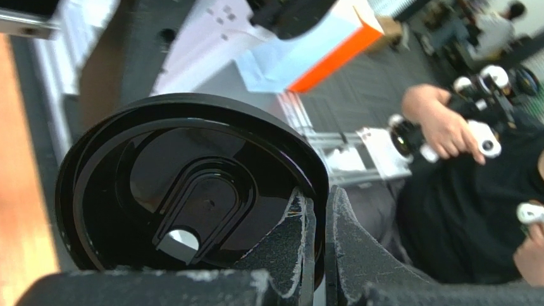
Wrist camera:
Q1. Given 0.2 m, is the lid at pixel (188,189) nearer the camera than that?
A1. yes

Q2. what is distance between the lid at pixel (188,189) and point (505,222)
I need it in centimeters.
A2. 105.0 cm

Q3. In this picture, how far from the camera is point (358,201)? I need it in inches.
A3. 41.8 in

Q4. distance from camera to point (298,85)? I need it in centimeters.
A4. 104.2 cm

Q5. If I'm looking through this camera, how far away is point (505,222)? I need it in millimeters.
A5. 983 mm

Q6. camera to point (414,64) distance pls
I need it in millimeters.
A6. 4773 mm

